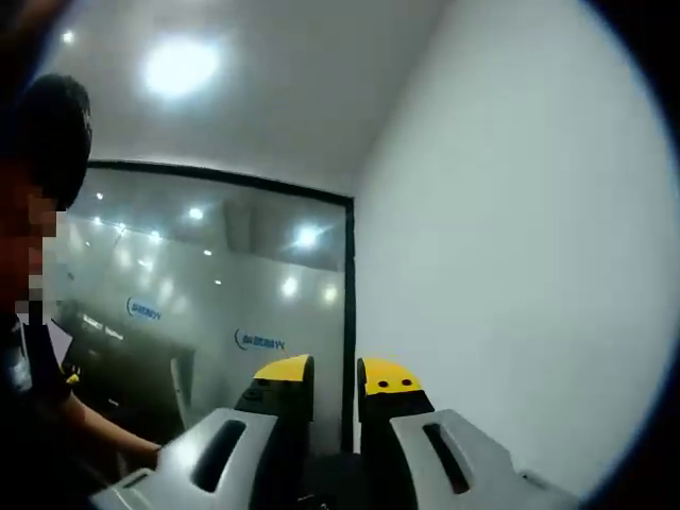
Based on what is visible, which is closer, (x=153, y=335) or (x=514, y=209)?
(x=514, y=209)

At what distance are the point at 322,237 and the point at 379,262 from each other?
0.498m

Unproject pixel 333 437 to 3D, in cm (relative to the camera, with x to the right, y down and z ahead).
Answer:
(-2.3, 87.8, 82.0)

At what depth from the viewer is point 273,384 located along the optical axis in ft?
0.263

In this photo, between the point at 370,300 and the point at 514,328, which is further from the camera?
the point at 370,300

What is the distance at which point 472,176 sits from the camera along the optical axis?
1.639 feet

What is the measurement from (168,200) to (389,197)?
133.8 centimetres

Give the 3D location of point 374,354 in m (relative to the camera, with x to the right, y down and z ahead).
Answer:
(0.151, 0.411, 0.856)

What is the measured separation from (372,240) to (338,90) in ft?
2.834

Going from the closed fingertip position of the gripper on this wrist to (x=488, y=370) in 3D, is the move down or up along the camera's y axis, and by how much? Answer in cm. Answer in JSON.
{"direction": "down", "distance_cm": 18.8}

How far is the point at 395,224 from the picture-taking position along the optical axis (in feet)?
2.968

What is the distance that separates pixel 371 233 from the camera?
45.26 inches

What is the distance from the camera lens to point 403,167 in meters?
0.907

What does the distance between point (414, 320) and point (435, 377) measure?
20.4 centimetres

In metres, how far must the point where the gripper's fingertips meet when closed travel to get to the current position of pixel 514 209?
0.457

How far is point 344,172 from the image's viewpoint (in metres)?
1.450

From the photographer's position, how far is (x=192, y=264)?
1014mm

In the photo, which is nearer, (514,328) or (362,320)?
(514,328)

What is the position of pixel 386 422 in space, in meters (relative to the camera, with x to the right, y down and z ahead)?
(0.016, 0.054, 0.056)

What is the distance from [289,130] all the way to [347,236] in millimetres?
766

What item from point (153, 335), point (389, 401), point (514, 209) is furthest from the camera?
point (153, 335)

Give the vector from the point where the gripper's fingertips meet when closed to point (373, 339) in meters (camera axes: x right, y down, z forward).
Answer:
(0.139, 0.302, 0.769)

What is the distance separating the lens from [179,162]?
1258 mm

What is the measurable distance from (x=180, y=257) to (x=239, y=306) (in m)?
0.442

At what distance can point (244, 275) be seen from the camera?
1.091m

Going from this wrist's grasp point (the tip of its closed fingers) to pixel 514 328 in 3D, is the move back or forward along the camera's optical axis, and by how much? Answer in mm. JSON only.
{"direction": "forward", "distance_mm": 191}

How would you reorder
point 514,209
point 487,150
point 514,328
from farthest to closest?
1. point 487,150
2. point 514,209
3. point 514,328
